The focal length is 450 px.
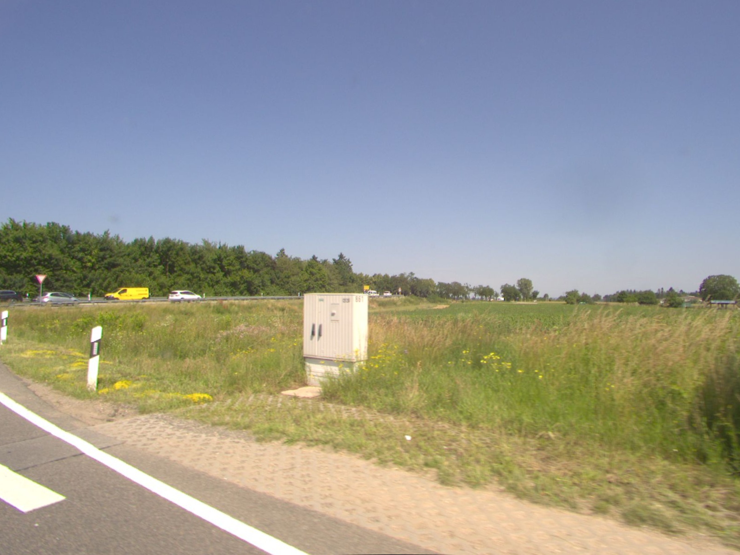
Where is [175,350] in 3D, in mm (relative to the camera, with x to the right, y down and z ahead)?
(-4785, 1744, 11474)

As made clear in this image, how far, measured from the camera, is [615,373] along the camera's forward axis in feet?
19.7

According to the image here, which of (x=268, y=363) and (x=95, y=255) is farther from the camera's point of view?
(x=95, y=255)

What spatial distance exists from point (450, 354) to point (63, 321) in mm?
20004

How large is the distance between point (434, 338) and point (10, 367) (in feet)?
28.0

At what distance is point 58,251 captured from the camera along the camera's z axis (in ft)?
202

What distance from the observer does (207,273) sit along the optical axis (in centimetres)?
8132

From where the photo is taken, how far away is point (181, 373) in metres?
8.71

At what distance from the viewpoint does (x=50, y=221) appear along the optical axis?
6571 centimetres

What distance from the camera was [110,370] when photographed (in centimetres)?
880

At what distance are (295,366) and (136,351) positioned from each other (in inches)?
206

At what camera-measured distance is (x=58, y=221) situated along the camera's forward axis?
218ft

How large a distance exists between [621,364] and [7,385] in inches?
366

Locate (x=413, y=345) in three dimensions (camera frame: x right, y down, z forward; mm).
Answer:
(781, 1162, 7982)

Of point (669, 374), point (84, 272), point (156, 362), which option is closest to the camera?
point (669, 374)

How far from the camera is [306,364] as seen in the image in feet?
26.4

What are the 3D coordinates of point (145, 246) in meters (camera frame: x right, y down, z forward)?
(-36.12, -4.72, 75.81)

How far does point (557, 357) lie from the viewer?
728 centimetres

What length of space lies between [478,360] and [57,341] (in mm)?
14381

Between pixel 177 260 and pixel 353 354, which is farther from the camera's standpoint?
pixel 177 260

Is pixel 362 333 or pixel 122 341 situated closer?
pixel 362 333

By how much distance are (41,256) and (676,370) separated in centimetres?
7256

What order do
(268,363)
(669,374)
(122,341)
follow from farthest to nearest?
(122,341) → (268,363) → (669,374)
